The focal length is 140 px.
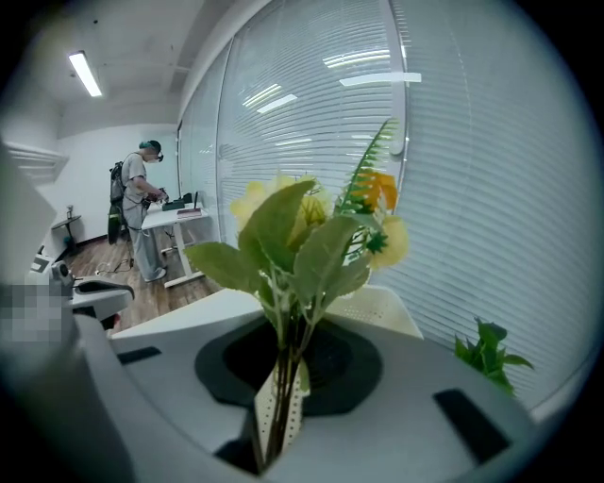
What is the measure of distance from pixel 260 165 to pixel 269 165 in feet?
0.203

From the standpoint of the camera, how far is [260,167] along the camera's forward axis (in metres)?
0.579

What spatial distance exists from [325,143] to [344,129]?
70mm

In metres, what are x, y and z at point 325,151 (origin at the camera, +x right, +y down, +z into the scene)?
(0.081, -0.264, 0.374)

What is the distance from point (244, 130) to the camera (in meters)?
0.591

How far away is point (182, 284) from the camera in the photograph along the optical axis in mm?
1278

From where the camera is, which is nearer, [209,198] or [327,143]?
[327,143]

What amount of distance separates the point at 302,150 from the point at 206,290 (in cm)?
152.8

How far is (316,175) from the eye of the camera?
0.415m

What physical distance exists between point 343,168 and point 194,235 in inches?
94.56

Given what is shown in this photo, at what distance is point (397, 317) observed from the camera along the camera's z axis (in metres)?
0.218

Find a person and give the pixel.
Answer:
(142, 204)

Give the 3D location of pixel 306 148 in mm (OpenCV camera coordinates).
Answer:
(28, -298, 411)

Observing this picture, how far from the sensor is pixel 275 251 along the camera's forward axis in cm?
7.9

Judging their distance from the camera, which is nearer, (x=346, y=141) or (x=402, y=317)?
(x=402, y=317)

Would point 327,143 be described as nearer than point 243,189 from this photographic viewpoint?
Yes

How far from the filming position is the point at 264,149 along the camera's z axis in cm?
53.4

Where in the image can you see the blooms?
[310,222]

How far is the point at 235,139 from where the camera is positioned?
659 mm
